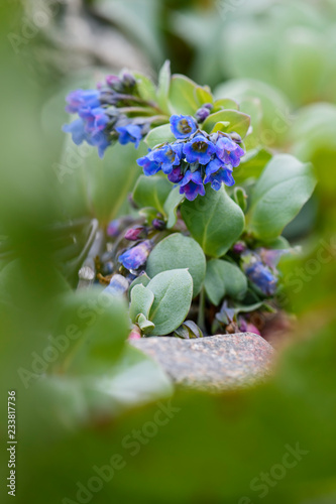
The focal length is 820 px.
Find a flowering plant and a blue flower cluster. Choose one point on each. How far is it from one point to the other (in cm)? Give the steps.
Flowering plant: at (191, 206), depth ≈ 45.0 cm
Blue flower cluster: at (194, 157), depth ≈ 42.7 cm
Offset across the image ≈ 2.4 cm
Depth offset = 45.0 − 42.7 = 2.3 cm
Straight-line distance = √(offset across the image² + depth offset²) = √(2.4² + 2.3²) = 3.3 cm
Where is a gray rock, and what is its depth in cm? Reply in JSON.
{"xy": [211, 360], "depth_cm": 38.9}
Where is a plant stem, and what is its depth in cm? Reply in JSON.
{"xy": [201, 311], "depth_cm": 46.1}
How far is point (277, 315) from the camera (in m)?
0.490
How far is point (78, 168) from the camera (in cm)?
53.0
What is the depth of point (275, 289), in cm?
47.3
